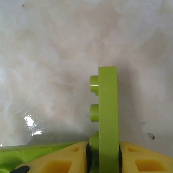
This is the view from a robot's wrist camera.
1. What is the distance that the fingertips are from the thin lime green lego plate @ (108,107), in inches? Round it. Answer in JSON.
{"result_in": 1}
